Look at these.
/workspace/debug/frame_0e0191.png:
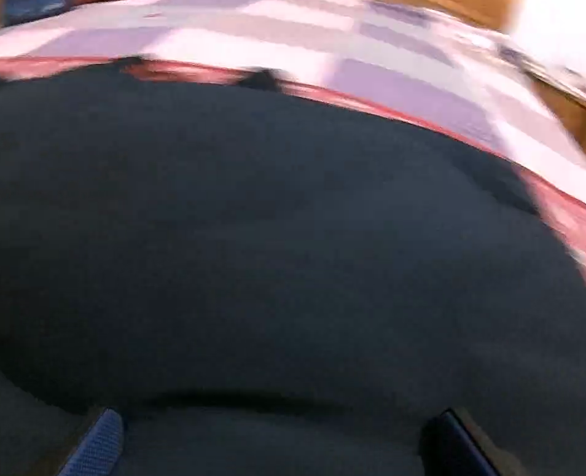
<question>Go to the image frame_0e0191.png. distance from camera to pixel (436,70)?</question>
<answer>Approx. 74.8 centimetres</answer>
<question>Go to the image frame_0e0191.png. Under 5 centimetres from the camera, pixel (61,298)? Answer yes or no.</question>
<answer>No</answer>
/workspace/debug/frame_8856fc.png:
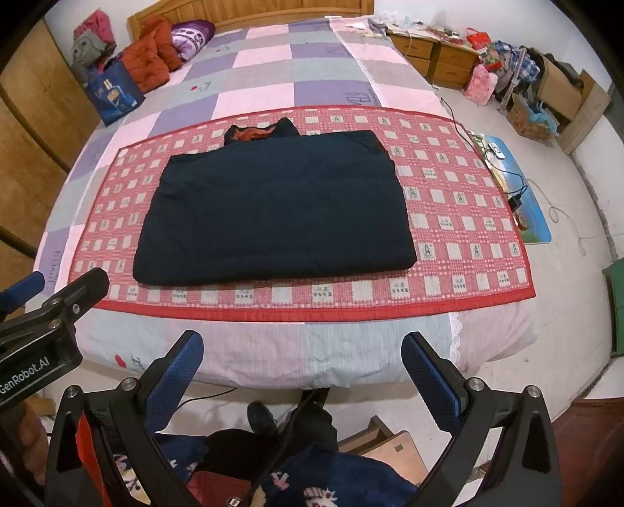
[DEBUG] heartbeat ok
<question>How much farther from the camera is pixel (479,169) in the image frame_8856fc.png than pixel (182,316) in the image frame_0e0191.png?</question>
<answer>45.7 centimetres</answer>
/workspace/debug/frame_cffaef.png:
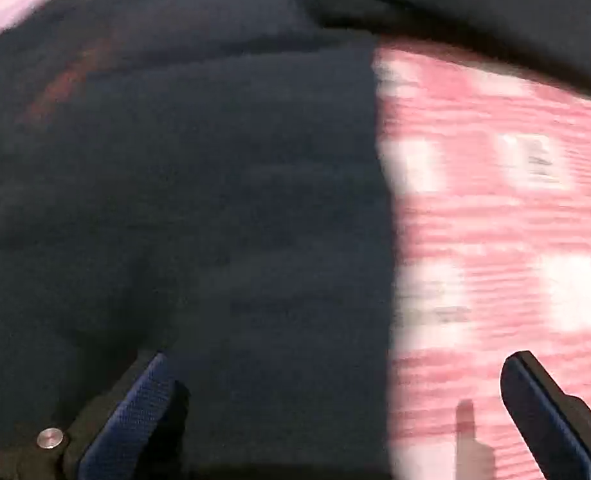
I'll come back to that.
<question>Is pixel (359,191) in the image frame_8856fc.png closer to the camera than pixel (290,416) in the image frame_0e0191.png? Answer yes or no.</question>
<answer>No</answer>
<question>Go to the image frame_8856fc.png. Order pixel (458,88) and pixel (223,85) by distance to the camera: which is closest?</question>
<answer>Pixel (223,85)</answer>
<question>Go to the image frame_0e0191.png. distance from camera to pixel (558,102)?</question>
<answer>Approx. 130.2 centimetres</answer>
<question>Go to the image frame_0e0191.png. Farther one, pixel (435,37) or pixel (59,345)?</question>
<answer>Pixel (435,37)</answer>
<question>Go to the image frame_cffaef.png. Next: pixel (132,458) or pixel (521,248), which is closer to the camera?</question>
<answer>Pixel (132,458)</answer>
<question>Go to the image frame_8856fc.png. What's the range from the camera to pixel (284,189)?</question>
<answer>Approx. 51.6 centimetres</answer>
